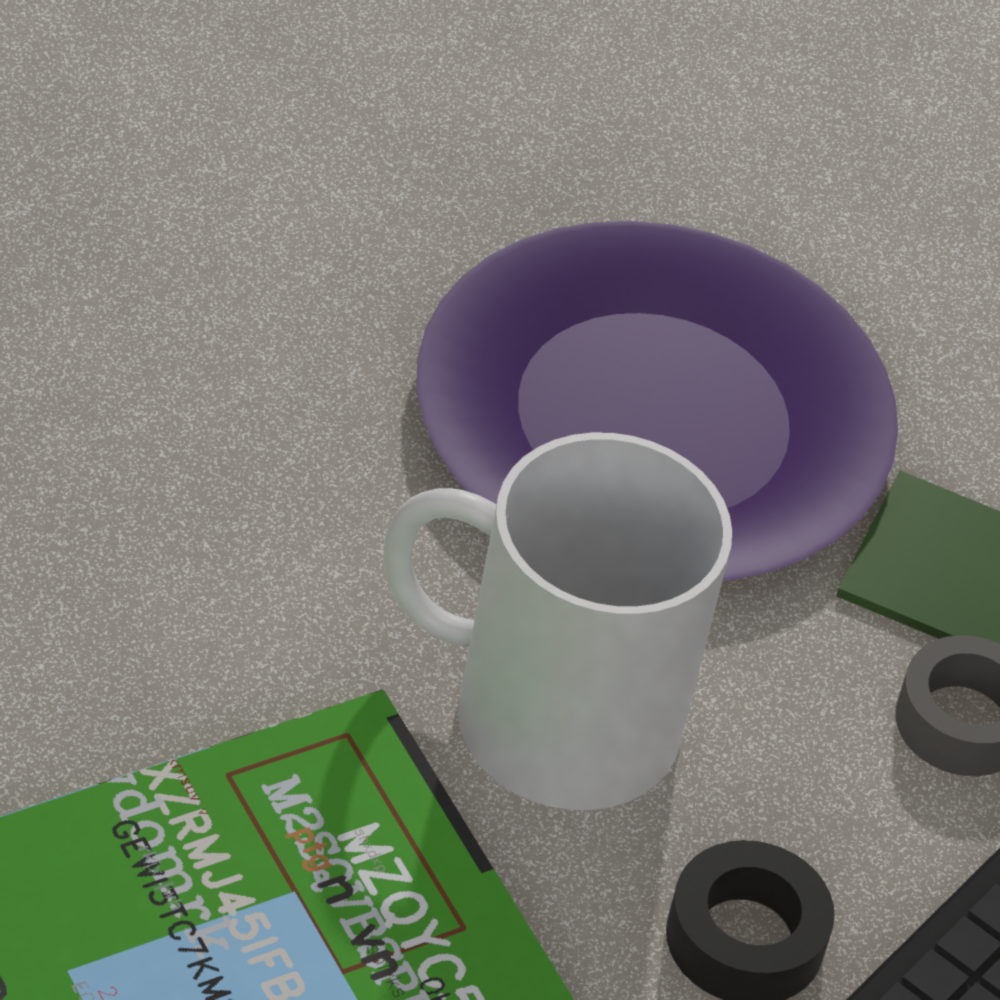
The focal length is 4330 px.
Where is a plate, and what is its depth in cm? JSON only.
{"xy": [666, 375], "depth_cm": 161.8}
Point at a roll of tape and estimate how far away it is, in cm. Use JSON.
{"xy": [767, 887], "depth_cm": 146.0}
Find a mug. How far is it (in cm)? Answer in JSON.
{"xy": [561, 656], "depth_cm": 142.5}
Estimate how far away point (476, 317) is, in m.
1.61
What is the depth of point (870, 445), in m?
1.59
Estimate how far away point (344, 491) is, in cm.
156.5
